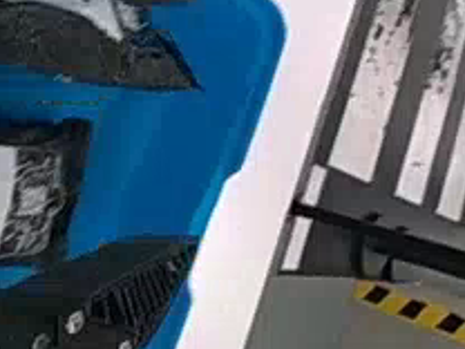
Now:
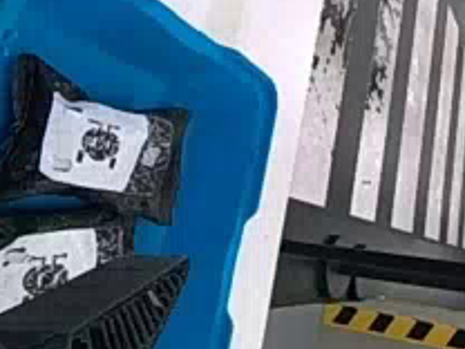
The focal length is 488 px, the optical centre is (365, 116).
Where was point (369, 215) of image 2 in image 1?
[416, 199]
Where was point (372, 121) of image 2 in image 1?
[431, 102]
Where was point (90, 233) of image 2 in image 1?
[9, 160]
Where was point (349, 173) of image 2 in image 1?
[400, 152]
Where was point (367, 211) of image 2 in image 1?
[414, 194]
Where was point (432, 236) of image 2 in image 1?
out of view
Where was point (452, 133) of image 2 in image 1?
out of view
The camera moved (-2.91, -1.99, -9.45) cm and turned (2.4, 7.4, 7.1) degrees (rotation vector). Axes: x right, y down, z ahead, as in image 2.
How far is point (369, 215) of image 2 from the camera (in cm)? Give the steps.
Match in image 1: (416, 199)
Lens distortion: small
Without the rotation = (416, 199) rotated by (-2.4, -7.4, -7.1) degrees = (364, 216)
Parallax in x = 364 - 369 = -5 px, too small to triangulate
Depth: about 295.3 cm
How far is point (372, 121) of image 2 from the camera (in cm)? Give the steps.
Match in image 1: (431, 102)
Lens distortion: small
Without the rotation = (431, 102) rotated by (-2.4, -7.4, -7.1) degrees = (367, 118)
Parallax in x = 367 - 372 = -5 px, too small to triangulate
Depth: about 292.0 cm
